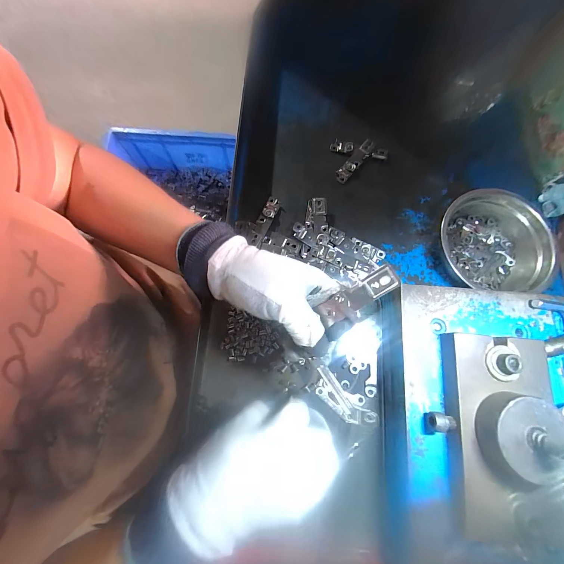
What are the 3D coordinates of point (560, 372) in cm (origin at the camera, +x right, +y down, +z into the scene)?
(25.7, 8.4, 24.8)

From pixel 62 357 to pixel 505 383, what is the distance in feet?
1.12

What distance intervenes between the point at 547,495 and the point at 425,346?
12.5 centimetres

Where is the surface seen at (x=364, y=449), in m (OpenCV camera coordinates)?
(0.083, 0.169, 0.270)

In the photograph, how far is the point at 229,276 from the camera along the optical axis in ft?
0.69

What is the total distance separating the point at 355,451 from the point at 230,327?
17.9 cm

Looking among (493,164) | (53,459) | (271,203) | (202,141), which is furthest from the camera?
(202,141)

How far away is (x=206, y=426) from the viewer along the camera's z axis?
274 millimetres

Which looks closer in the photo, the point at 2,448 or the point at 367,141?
the point at 2,448

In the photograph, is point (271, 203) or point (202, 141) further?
point (202, 141)

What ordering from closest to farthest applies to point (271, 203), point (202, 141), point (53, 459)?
point (53, 459) → point (271, 203) → point (202, 141)

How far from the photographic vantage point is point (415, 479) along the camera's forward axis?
226 millimetres

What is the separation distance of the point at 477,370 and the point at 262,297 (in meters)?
0.19

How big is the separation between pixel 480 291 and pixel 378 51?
32.2cm

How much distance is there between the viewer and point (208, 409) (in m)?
0.28

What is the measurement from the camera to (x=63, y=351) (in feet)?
0.62

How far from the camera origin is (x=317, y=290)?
0.725ft

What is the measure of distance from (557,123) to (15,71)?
61.8cm

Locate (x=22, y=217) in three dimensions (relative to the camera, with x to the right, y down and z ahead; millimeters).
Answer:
(-168, -42, 174)

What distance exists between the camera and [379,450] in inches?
10.53

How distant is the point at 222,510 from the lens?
19.8 cm

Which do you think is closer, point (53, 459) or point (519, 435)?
point (53, 459)

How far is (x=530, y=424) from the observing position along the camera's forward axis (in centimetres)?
19.5
